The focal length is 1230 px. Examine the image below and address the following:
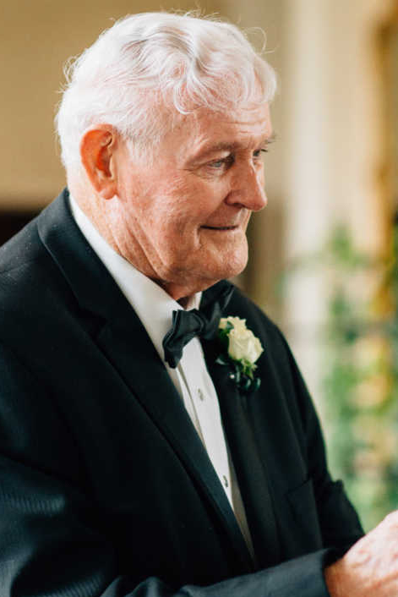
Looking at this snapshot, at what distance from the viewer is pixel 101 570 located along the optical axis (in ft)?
4.80

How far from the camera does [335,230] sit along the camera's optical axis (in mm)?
5839

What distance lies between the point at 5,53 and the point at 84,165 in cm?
673

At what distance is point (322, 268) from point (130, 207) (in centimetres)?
471

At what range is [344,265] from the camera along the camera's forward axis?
533 cm

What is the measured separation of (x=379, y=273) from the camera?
5917 mm

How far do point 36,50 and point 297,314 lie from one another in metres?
2.58

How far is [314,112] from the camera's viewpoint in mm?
7128

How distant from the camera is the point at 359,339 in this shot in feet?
16.9

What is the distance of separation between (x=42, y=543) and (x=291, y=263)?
13.7 ft

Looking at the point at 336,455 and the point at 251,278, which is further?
the point at 251,278

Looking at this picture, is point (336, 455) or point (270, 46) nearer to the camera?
point (336, 455)

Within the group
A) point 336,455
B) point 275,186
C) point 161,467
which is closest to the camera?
point 161,467

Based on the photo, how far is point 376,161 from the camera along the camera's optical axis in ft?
20.5

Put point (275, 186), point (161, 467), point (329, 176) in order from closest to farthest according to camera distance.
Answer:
point (161, 467) → point (329, 176) → point (275, 186)

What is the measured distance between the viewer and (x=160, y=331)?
1.72 meters

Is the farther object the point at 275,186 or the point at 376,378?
the point at 275,186

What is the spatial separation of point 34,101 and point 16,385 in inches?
271

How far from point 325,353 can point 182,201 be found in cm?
442

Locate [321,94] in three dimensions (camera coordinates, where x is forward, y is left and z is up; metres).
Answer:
(7.04, -0.71, 1.18)

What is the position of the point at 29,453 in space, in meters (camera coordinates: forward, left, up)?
(1.49, 0.20, -0.19)

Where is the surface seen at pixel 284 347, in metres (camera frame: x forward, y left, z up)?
(2.06, -0.14, -0.08)

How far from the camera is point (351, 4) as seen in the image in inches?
272
